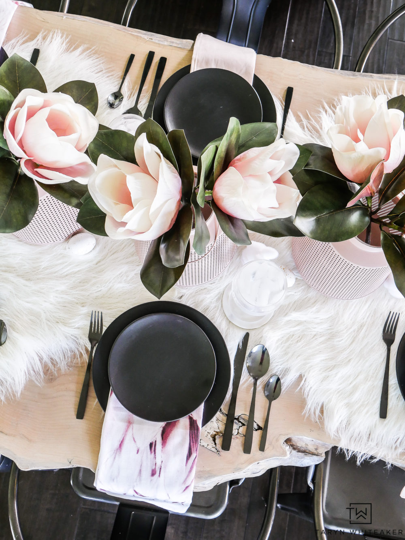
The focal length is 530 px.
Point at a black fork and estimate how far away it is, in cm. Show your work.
Position in the image: (388, 342)
Edge pixels: (382, 416), (390, 312)
Span in the image = √((390 − 382)² + (416 − 312)²) = 104 px
True span ≈ 20.5 cm
Depth = focal length × true span ÷ span in the image = 530 × 20.5 ÷ 104 = 104.5 cm
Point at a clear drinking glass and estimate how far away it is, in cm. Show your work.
Position in the image: (254, 294)
Edge pixels: (233, 323), (276, 264)
Span in the image = √((276 − 233)² + (323 − 264)²) = 73 px
True span ≈ 13.2 cm
Depth = focal length × true span ÷ span in the image = 530 × 13.2 ÷ 73 = 95.8 cm
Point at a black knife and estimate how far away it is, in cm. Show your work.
Position in the image: (235, 391)
Edge pixels: (224, 448), (247, 332)
Span in the image = √((247 − 224)² + (448 − 332)²) = 118 px
True span ≈ 22.5 cm
Depth = focal length × true span ÷ span in the image = 530 × 22.5 ÷ 118 = 101.1 cm
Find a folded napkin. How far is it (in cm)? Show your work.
Position in the image: (148, 457)
Edge pixels: (102, 437), (193, 478)
Span in the image = √((193 − 102)² + (478 − 437)²) = 100 px
True span ≈ 18.0 cm
Depth = focal length × true span ÷ span in the image = 530 × 18.0 ÷ 100 = 95.4 cm
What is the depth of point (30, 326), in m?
1.038
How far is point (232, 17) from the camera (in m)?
1.418
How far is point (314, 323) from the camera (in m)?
1.052
